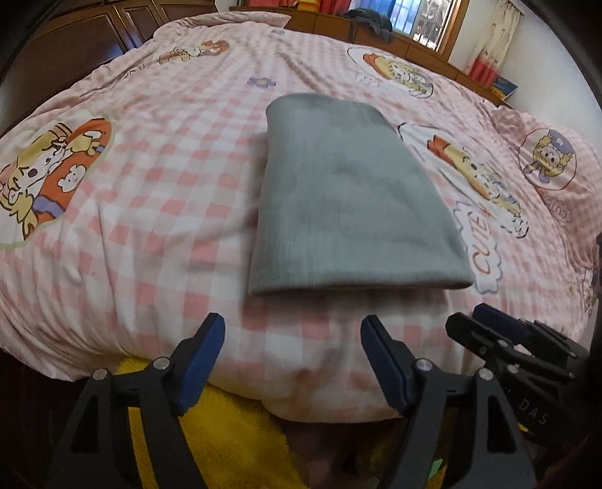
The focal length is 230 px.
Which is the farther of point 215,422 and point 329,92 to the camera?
point 329,92

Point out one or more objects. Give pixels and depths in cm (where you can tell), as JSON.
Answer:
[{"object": "bed", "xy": [157, 210], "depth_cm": 15.0}, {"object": "grey pants", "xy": [349, 203], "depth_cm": 14.4}, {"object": "window", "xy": [425, 18]}]

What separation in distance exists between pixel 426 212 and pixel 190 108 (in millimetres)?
303

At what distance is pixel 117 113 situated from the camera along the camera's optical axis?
221 mm

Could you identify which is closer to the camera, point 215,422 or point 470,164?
point 215,422

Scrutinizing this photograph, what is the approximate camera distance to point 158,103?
0.244 m

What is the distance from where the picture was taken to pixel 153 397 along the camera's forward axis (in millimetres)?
54

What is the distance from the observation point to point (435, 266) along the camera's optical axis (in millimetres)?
132

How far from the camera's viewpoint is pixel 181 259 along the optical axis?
0.136 m

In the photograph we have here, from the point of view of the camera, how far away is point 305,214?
131mm

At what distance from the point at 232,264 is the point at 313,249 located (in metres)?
0.053

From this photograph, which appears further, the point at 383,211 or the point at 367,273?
the point at 383,211

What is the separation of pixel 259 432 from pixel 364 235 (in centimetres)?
16.7

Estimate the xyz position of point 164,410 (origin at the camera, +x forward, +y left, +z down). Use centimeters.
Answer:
(5.0, 3.8, 4.6)

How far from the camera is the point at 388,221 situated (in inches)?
5.70

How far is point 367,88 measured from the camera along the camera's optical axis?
1.410 ft

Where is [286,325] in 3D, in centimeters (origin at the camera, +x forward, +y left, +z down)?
(13.2, 0.3, 4.1)

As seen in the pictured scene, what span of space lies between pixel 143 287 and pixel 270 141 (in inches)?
5.48
